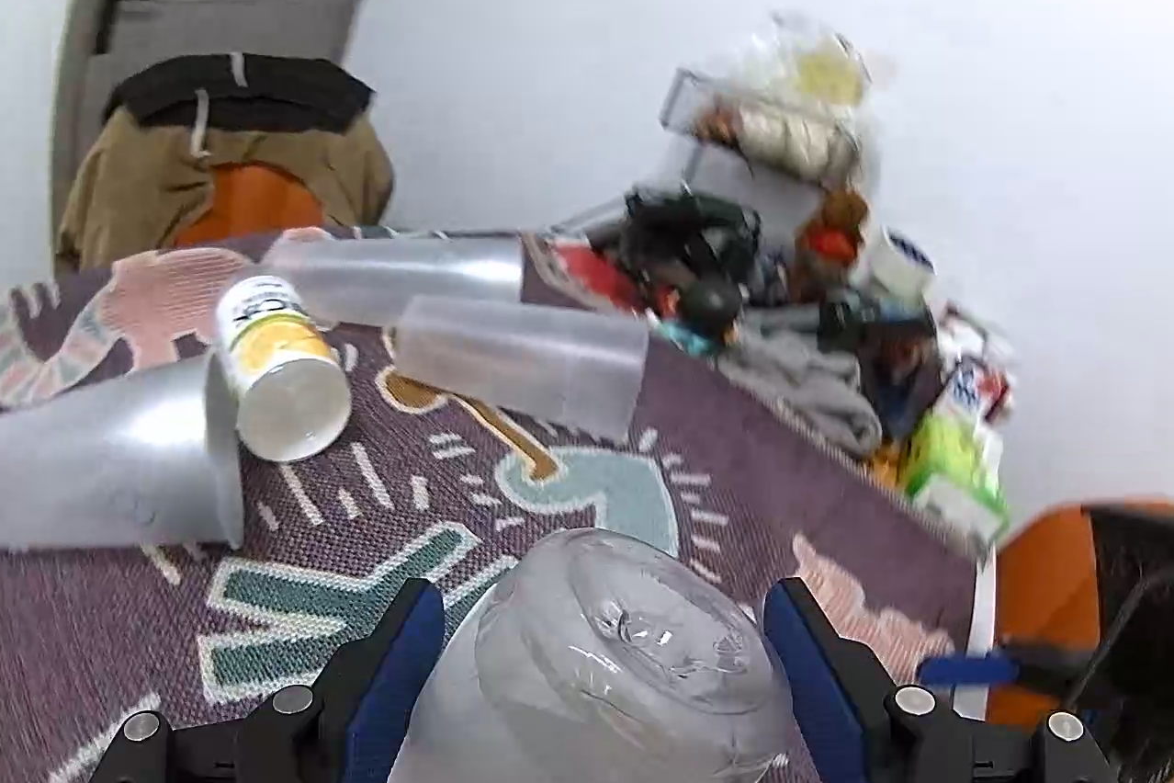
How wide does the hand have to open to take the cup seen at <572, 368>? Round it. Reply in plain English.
Width-wise, the cup seen at <572, 368> comes in at 7 cm.
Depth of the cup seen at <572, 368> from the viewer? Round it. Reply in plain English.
Relative to the camera, the cup seen at <572, 368> sits at a depth of 33 cm.
